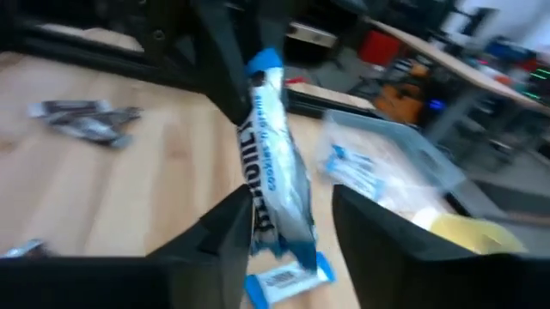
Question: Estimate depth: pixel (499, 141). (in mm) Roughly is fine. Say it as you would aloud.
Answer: Two thousand nine hundred twenty-three millimetres.

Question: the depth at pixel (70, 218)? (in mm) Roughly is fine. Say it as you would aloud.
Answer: Two hundred forty-three millimetres.

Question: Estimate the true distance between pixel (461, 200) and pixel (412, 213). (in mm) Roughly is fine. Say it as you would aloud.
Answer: One hundred thirty-one millimetres.

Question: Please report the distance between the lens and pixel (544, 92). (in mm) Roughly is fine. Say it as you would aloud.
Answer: Two thousand six hundred forty-six millimetres.

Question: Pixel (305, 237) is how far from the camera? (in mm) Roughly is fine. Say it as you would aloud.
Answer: One hundred four millimetres.

